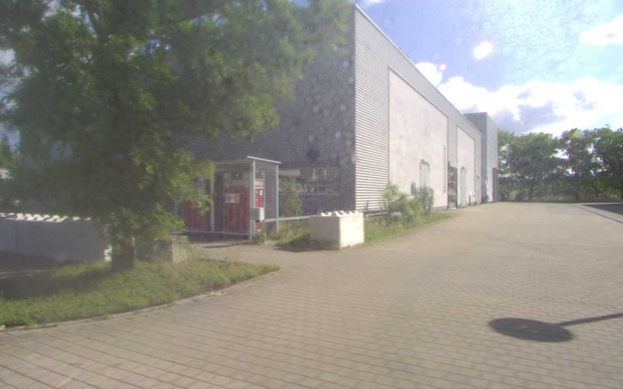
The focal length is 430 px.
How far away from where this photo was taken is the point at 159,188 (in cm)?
644

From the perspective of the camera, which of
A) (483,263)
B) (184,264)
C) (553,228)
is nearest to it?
(184,264)

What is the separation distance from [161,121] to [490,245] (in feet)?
31.2

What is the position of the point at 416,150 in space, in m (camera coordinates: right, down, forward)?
(6.38, -2.60, 27.06)

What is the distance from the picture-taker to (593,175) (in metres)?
79.6

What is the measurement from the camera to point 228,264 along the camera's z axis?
815cm

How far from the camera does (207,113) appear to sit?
741 cm

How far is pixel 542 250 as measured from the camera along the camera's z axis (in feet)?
36.8

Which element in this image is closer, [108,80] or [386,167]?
[108,80]

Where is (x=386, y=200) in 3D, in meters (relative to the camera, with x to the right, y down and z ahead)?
(2.99, 0.23, 17.86)

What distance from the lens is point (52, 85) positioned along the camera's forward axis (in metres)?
4.90

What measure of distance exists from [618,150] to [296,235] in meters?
82.5

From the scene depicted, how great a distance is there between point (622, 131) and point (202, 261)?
92177 mm

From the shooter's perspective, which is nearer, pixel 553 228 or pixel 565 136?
pixel 553 228

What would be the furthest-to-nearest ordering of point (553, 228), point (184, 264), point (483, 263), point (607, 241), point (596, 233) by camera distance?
point (553, 228) > point (596, 233) > point (607, 241) > point (483, 263) > point (184, 264)

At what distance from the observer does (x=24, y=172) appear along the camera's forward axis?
20144 mm

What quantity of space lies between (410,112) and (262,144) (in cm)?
1022

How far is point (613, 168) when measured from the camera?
261 ft

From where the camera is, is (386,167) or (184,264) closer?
(184,264)

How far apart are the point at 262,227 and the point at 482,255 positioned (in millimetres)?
5876

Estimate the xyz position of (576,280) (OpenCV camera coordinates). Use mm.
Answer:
(4340, 1368, 7509)

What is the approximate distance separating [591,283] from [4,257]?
1160 centimetres

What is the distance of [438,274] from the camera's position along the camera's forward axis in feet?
25.6
